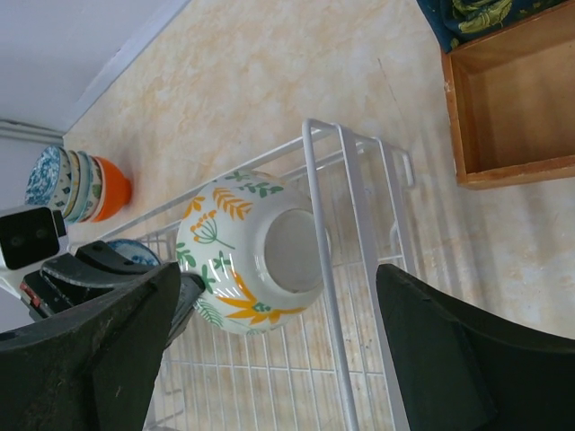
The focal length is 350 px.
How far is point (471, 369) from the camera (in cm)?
7.6
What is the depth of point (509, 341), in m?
0.067
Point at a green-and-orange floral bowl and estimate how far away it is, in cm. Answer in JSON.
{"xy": [246, 233], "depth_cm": 20.7}
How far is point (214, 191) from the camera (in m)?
0.231
